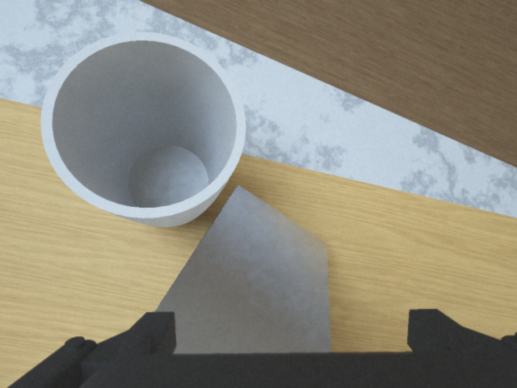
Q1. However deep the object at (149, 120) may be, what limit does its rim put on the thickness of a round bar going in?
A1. 8 centimeters

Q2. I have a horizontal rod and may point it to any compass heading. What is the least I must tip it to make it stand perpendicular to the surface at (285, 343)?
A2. 38°

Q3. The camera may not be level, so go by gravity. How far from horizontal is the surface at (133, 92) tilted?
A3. 88°

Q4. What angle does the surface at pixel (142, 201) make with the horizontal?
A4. 0°

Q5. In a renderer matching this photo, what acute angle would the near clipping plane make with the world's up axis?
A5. 75°

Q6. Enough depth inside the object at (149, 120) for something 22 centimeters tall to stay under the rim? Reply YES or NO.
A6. NO

